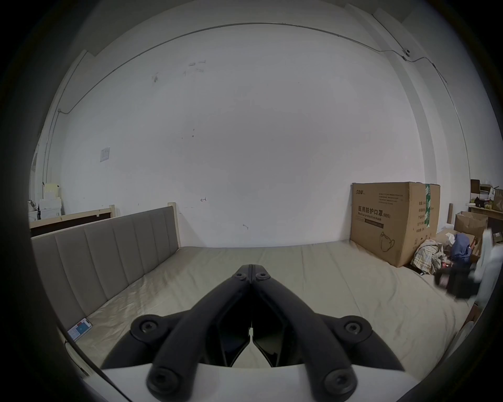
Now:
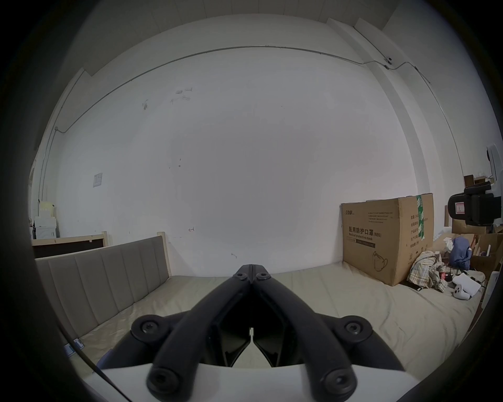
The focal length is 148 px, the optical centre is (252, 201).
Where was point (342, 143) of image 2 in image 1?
[356, 124]
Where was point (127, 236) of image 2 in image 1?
[136, 209]
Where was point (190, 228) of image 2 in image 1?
[202, 198]
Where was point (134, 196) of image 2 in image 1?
[144, 168]
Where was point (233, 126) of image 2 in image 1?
[249, 98]
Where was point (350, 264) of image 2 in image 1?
[357, 243]
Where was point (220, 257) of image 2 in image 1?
[231, 228]
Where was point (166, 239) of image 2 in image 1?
[177, 209]
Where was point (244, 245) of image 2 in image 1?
[256, 216]
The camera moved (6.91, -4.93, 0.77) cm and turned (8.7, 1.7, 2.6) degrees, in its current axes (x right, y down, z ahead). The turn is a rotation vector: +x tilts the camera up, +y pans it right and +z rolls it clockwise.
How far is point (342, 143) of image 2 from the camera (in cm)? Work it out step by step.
Same point in image 1: (356, 124)
Lens distortion: too large to triangulate
Estimated depth ≈ 116.9 cm
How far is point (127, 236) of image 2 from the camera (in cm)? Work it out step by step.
Same point in image 1: (136, 209)
Lens distortion: too large to triangulate
Estimated depth ≈ 112.6 cm
